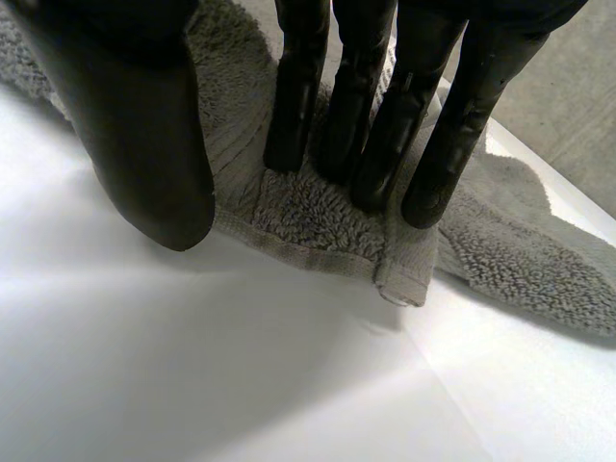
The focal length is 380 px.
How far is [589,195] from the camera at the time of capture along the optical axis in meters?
0.538

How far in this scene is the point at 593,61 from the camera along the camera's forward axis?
20.92 inches

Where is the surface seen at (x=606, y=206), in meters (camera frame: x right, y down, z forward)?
(0.421, -0.030, 0.523)

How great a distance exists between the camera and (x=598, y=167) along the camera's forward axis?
0.531 meters

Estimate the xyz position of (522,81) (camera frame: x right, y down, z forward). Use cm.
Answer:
(34.8, -23.5, 60.2)

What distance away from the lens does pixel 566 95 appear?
55.7 centimetres

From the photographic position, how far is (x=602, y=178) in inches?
20.79

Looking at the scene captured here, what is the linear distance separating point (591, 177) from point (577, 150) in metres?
0.044

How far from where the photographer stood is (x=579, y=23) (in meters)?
0.541

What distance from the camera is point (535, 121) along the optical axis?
0.589 m

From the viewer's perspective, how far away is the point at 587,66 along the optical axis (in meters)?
0.536

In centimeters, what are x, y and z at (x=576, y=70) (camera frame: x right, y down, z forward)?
(39.5, -22.9, 54.7)

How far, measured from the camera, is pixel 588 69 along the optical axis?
0.536m
